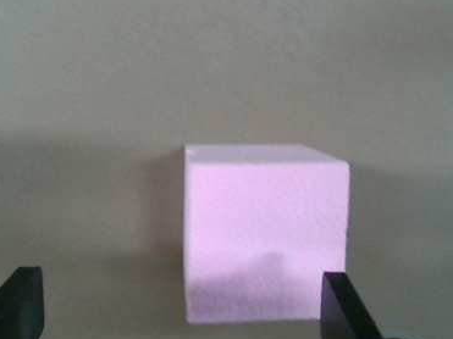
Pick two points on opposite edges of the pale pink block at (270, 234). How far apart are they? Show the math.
True size ≈ 5.9 cm
Edge pixels: (184, 234), (346, 234)
Size in pixels = 346 - 184 = 162 px
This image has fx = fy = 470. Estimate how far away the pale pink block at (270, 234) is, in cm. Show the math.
Depth = focal length * true size / size in pixels = 470 * 5.9 / 162 = 17.1 cm
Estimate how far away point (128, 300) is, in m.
0.23
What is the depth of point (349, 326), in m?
0.12
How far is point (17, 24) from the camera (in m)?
0.22
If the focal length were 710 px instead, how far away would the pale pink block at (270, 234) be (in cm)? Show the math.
Depth = focal length * true size / size in pixels = 710 * 5.9 / 162 = 25.9 cm
